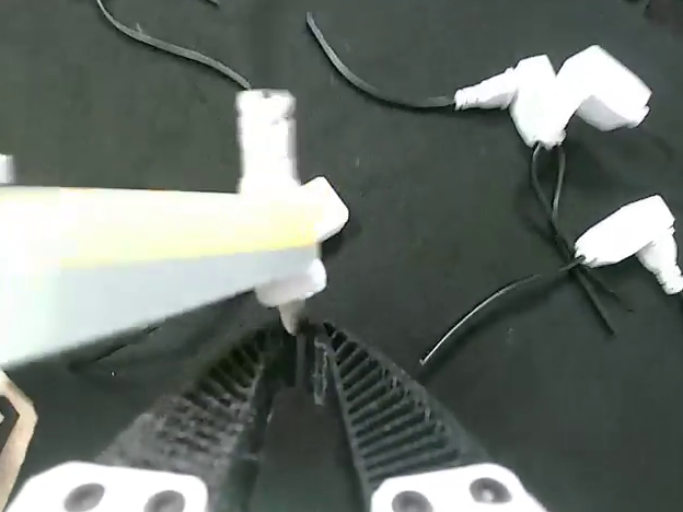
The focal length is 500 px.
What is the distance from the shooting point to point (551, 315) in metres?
0.305

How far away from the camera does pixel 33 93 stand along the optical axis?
305mm

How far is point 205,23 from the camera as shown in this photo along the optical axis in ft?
1.097

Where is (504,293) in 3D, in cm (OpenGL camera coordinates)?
(9.9, -2.3, -30.5)

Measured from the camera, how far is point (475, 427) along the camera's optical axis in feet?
0.921

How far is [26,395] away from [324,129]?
22.6 cm

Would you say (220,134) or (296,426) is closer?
(296,426)

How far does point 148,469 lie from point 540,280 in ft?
0.910

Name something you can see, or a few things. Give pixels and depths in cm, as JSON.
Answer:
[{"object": "black desk", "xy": [451, 212], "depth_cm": 31.6}]

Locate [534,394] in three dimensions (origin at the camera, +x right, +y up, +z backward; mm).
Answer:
(111, -80, -290)

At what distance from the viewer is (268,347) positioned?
0.379ft

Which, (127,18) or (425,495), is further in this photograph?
(127,18)

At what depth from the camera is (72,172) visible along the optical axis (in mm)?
292

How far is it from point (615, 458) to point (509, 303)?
103 millimetres

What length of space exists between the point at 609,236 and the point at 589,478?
0.138 m

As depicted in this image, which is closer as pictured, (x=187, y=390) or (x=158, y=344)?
(x=187, y=390)

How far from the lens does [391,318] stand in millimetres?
292

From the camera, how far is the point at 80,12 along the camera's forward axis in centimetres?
32.5
